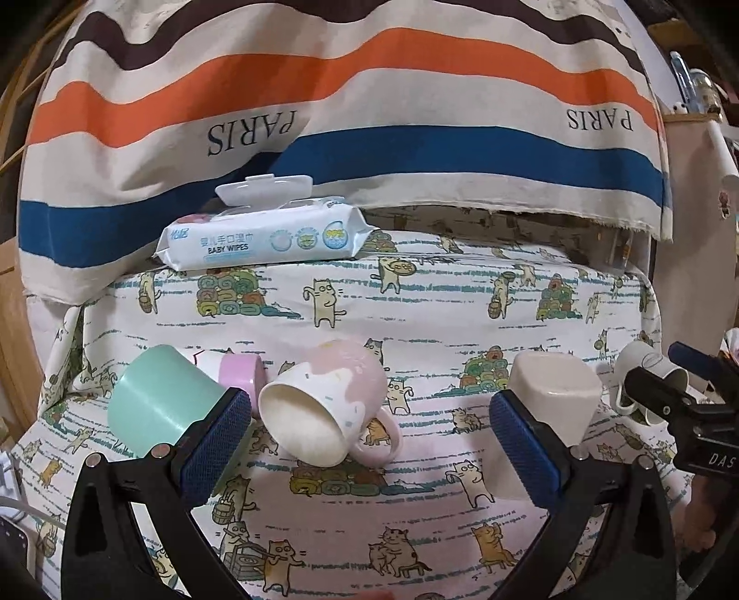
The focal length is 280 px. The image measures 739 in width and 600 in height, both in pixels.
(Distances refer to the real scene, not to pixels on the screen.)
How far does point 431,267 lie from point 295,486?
9.46 inches

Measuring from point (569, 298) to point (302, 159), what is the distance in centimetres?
39.5

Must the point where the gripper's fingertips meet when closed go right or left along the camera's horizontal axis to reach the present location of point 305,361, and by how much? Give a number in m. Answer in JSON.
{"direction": "left", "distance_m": 0.050}

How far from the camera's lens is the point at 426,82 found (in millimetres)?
258

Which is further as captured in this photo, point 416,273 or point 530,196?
point 530,196

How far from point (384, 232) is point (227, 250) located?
21.2 cm

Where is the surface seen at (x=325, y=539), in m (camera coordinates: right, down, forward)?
(-0.028, 0.153, 0.140)

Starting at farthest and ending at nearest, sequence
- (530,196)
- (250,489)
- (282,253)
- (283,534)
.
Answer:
(530,196) > (282,253) > (250,489) > (283,534)

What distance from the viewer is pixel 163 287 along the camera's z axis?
244mm

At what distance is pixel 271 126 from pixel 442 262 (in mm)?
251

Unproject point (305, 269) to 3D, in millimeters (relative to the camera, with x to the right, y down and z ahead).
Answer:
(-61, -37, 267)

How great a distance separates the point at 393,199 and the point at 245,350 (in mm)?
255

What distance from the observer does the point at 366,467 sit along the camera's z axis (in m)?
0.210

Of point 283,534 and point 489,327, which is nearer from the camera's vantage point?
point 283,534

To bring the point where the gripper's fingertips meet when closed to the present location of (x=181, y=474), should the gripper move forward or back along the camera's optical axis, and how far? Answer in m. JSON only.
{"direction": "back", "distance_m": 0.075}

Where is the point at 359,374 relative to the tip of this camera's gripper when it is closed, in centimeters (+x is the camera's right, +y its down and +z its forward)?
(-0.7, 1.7, 9.0)

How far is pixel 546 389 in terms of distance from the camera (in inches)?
5.63

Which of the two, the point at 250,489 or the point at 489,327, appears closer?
the point at 250,489

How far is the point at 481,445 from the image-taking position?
231 millimetres

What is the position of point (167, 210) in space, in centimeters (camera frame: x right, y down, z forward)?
(-21.2, -10.4, 23.3)

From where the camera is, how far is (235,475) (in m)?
0.185

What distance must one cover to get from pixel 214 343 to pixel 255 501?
0.176 metres

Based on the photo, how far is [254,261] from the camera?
0.829ft

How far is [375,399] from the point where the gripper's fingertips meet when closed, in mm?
106

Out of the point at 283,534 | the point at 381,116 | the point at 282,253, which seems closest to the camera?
the point at 283,534

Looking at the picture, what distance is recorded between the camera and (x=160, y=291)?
0.243m

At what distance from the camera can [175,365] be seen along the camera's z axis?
0.161m
